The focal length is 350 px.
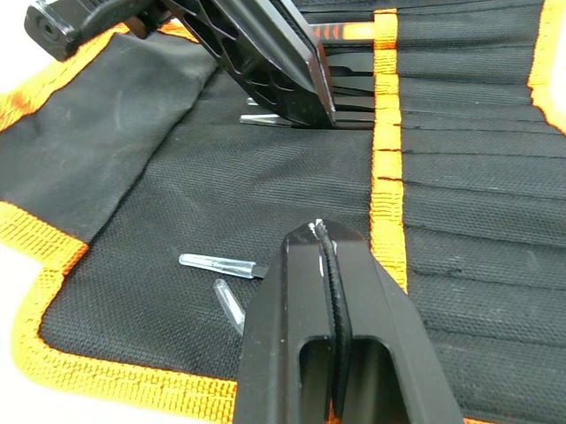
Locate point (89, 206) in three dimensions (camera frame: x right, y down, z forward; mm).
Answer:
(-65, -1, 115)

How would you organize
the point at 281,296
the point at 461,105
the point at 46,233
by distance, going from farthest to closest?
the point at 461,105 > the point at 46,233 > the point at 281,296

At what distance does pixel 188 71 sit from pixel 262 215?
0.305 ft

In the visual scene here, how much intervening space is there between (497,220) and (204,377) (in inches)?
3.60

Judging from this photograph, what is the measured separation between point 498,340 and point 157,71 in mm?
166

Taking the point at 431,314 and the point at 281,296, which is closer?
the point at 281,296

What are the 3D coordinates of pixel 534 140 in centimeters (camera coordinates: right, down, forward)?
(8.8, -2.4, 12.3)

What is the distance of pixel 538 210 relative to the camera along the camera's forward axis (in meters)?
0.10

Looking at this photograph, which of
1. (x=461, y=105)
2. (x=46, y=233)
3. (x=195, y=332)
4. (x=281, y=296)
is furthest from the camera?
(x=461, y=105)

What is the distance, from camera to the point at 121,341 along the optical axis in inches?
3.51

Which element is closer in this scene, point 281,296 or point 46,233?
point 281,296

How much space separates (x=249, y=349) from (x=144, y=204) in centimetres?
7.8

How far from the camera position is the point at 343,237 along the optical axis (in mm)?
82

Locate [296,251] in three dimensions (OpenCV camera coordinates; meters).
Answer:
(0.002, 0.009, 0.076)

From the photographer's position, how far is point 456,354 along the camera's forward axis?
81 millimetres

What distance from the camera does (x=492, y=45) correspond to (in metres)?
0.16

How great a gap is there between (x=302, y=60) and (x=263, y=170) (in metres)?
0.04

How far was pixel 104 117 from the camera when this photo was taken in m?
0.15

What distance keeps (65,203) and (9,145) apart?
41 mm

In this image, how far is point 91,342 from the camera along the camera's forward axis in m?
0.09

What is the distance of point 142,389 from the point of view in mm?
83

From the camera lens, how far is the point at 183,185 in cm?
12.3

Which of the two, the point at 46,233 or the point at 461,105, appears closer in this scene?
the point at 46,233
